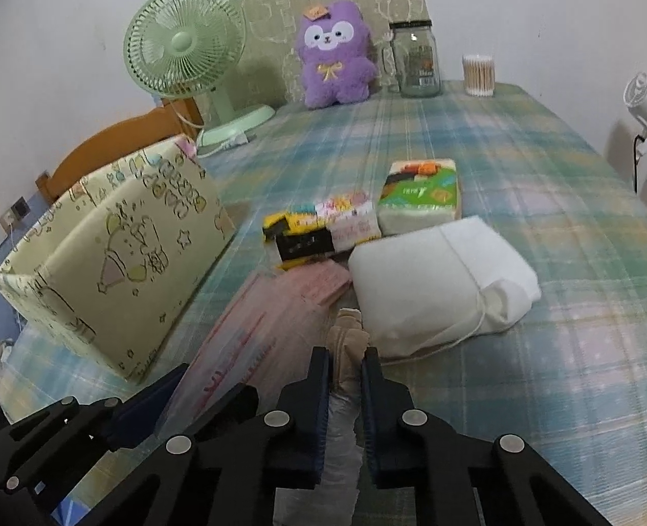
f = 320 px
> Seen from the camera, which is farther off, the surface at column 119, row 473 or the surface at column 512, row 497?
surface at column 119, row 473
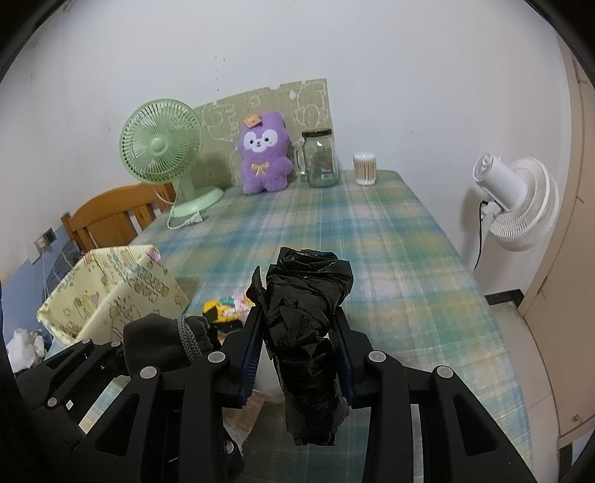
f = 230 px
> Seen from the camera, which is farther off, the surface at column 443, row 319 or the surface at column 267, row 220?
surface at column 267, row 220
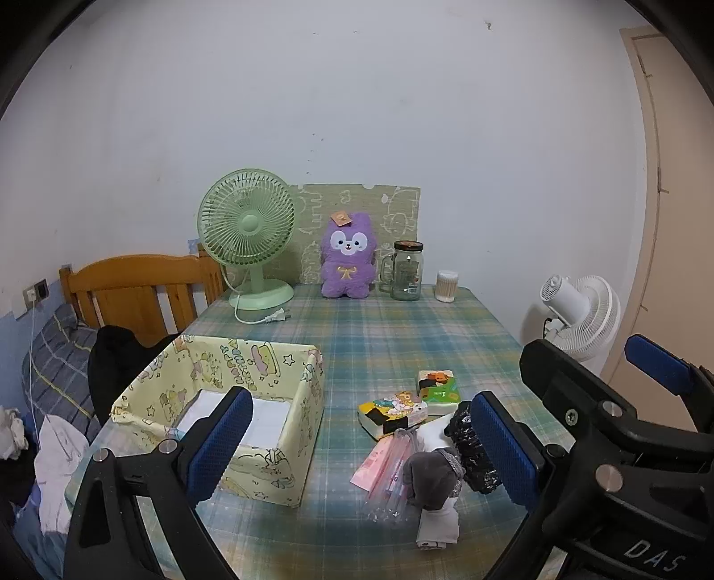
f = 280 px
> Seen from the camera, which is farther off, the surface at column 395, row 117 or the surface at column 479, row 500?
surface at column 395, row 117
